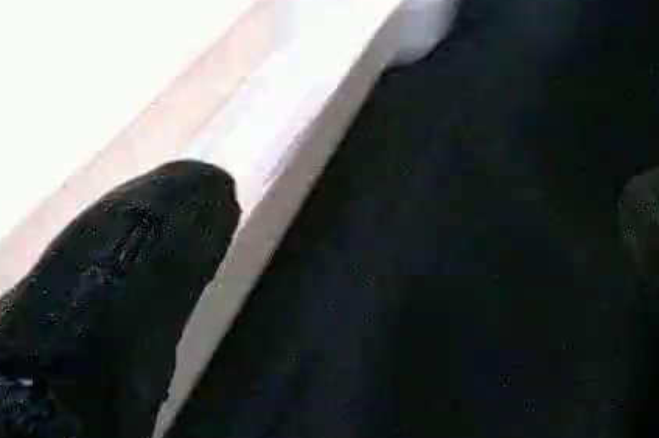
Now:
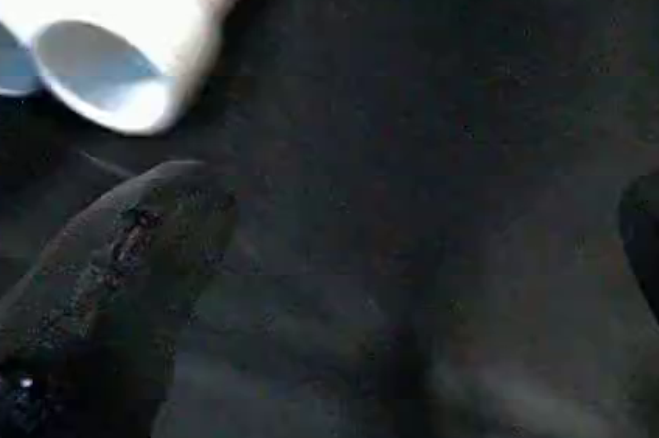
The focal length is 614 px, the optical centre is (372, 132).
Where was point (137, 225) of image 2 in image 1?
on the gripper
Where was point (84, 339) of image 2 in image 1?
on the gripper
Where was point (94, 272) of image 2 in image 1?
on the gripper
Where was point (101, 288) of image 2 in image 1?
on the gripper
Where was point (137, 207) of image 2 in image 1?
on the gripper
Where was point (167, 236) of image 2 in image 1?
on the gripper
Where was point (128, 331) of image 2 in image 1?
on the gripper
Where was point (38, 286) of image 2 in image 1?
on the gripper
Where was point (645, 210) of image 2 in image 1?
on the gripper
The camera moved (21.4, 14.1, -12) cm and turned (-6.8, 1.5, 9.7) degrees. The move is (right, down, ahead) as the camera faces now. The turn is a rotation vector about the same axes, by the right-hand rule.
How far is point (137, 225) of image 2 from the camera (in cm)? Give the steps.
Same point in image 1: it moves with the camera, so can't triangulate
Depth by eye ≈ 7.5 cm
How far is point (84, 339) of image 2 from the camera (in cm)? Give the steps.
Same point in image 1: it moves with the camera, so can't triangulate
Depth by eye ≈ 6.1 cm
